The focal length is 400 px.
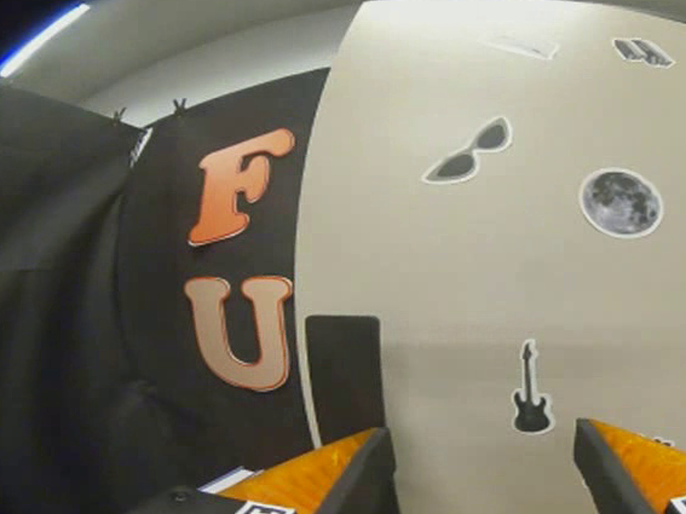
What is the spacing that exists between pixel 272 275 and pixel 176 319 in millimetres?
351

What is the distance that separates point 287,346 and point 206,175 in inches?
22.42

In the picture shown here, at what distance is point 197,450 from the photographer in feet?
2.981

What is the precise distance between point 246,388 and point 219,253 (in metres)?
0.364

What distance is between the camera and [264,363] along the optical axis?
83.8 cm

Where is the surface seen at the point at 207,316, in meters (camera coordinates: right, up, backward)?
(-0.342, -0.152, -0.932)

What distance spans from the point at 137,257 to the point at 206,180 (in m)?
0.350

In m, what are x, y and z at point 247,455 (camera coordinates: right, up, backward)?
(-0.272, -0.525, -0.839)

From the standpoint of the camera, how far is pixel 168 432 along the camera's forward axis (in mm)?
954

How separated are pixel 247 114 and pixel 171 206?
35.4cm

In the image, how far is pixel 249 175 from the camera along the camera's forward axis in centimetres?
94.9

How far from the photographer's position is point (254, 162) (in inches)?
37.49

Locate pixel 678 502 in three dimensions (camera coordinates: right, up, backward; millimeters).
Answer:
(73, -68, -50)

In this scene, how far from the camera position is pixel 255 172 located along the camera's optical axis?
0.943 m

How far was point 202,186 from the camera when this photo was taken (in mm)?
1026

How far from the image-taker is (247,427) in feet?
2.776

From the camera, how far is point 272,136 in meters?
0.950
